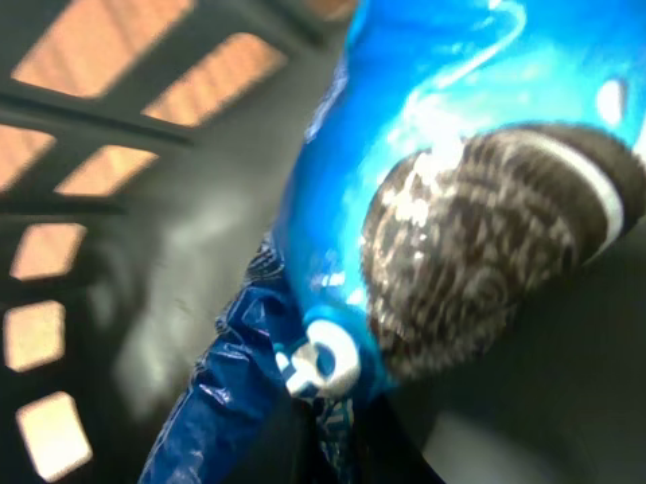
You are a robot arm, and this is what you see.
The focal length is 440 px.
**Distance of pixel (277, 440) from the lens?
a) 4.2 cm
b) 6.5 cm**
b

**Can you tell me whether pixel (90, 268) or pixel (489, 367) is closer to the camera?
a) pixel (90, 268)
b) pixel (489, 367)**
b

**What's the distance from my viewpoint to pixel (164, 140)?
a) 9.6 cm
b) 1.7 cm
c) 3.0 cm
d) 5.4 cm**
a

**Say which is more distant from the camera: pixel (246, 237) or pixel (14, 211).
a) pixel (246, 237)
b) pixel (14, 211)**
a

